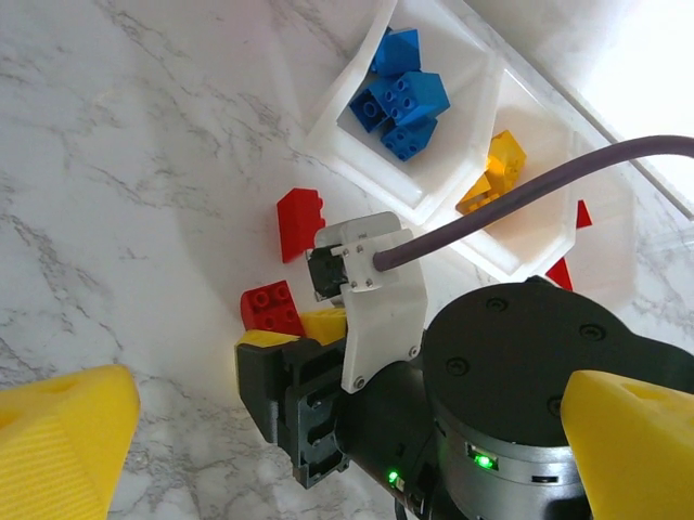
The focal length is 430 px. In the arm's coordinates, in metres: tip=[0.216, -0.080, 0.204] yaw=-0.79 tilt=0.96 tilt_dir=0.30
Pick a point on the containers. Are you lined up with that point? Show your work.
Containers: at (326, 142)
Where the gripper would land if it went straight down: (170, 387)
Gap right in the picture: about 0.082 m
Gap up in the picture: about 0.176 m
Picture right, in the arm's axes = (cos(yaw), sin(yaw)) = (cos(-0.79), sin(-0.79)) = (0.704, -0.710)
Picture up, in the arm's axes = (-sin(yaw), cos(yaw)) = (0.710, 0.704)
Move = gap right * picture right + gap up * picture up = 0.082 * (0.704, -0.710) + 0.176 * (0.710, 0.704) = (0.183, 0.066) m
Goal = tip + move = (0.216, -0.080) + (0.183, 0.066) = (0.399, -0.014) m
Distance to move = sqrt(0.183^2 + 0.066^2) = 0.195 m
Lined up (within 0.02 m)? 0.195 >= 0.02, so no
